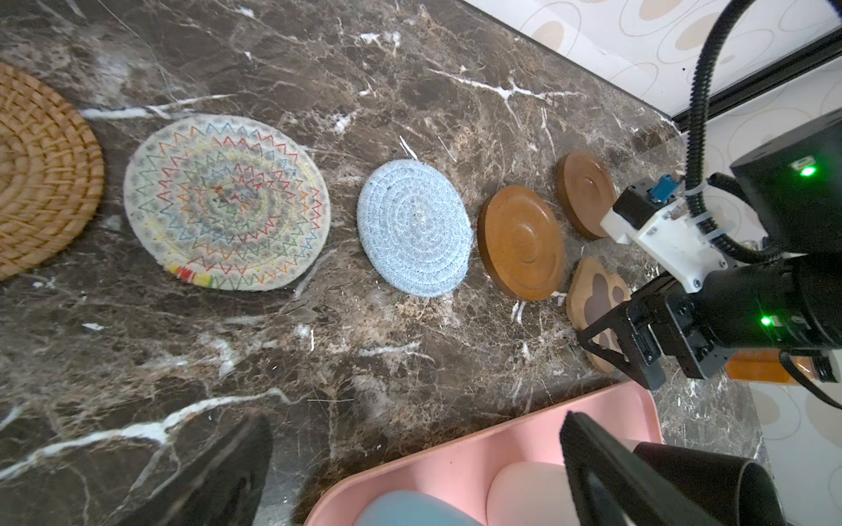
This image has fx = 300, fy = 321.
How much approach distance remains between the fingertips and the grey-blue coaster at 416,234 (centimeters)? roughly 15.9 cm
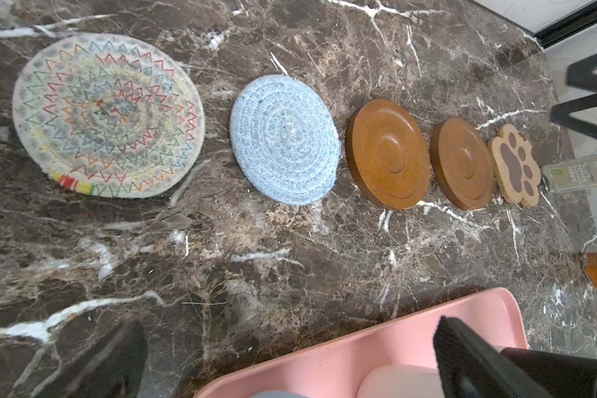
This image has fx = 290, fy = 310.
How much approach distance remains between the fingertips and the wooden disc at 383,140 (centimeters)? roughly 22.1 cm
